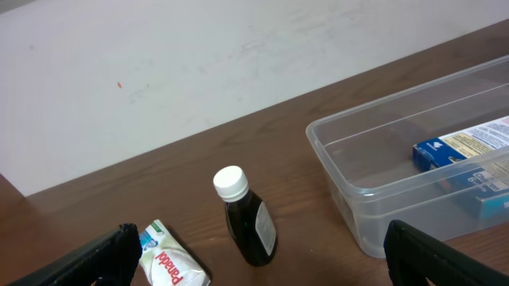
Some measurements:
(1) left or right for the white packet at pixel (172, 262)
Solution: left
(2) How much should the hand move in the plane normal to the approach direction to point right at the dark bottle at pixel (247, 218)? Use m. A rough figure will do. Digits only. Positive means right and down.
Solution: (-0.01, 0.10)
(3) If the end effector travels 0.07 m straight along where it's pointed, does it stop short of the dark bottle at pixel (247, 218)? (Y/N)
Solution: Y
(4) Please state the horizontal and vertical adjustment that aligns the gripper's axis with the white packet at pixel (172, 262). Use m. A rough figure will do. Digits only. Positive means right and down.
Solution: (-0.09, 0.17)
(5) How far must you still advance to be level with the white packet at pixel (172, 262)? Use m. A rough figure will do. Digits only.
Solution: 0.12
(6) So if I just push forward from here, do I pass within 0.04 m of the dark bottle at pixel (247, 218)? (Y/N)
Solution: N
